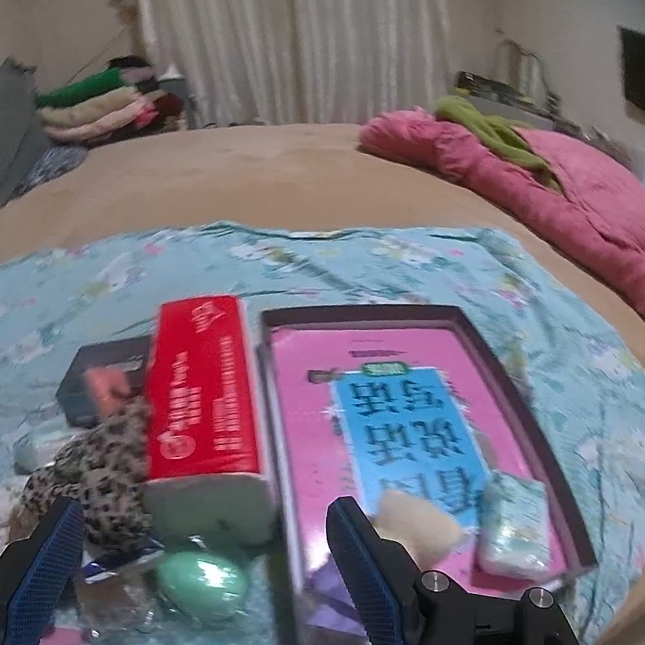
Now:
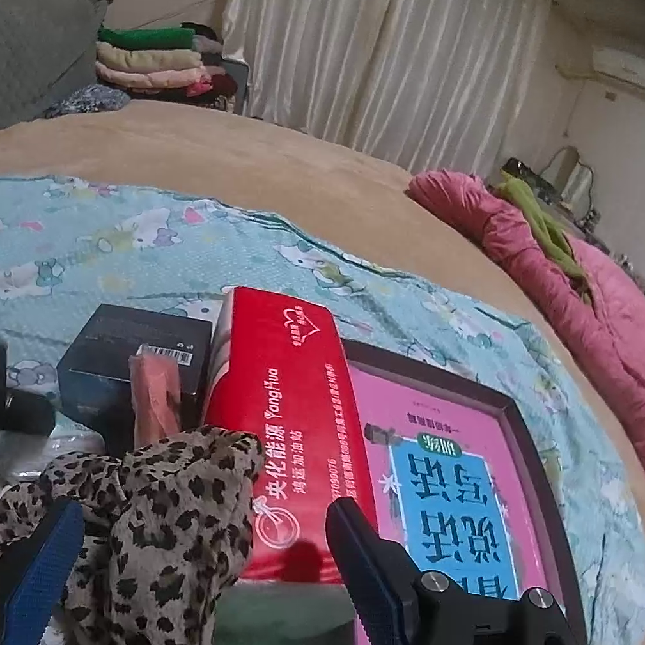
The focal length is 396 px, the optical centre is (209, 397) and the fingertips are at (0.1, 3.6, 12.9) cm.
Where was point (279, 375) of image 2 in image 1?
[187, 355]
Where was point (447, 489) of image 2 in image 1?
[394, 403]
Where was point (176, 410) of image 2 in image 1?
[125, 398]
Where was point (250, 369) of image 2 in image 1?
[166, 358]
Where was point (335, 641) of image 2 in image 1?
[281, 537]
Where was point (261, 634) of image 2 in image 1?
[211, 534]
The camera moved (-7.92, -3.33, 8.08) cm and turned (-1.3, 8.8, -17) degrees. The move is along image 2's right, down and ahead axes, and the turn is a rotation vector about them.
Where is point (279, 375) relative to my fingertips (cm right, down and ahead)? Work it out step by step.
Match in image 1: (187, 355)
Lens distortion: small
Without the rotation = (187, 355) rotated by (1.3, -8.8, 17) degrees = (141, 331)
Shift in x = 141 - 279 = -138 px
Pixels from centre = 141 - 209 = -68 px
Depth = (focal length * move right - pixels from centre * move ahead) / shift = (396 * (-7.92) - (-68) * 8.08) / (-138) = (-3136.32 - (-549.44)) / (-138) = -2586.88 / (-138) = 18.7 cm
Right of the camera = (x - centre x) * depth / focal length = (279 - 209) * 18.7 / 396 = 3.3 cm
Down from the camera = (y - centre y) * depth / focal length = (375 - 397) * 18.7 / 396 = -1.0 cm
From the fingertips = (right, down, depth) - fingertips = (3.3, -1.0, 18.7) - (0.1, 3.6, 12.9) = (3.2, -4.6, 5.8) cm
Between the fingers? no
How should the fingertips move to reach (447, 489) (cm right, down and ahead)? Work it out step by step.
Match in image 1: (394, 403)
Lens distortion: too large to triangulate
Depth by eye: about 25.8 cm
Right of the camera: about 18.3 cm
Down from the camera: about 7.1 cm
From the fingertips = (right, down, depth) - fingertips = (18.3, 7.1, 25.8) - (0.1, 3.6, 12.9) = (18.2, 3.5, 12.9) cm
Between the fingers? no
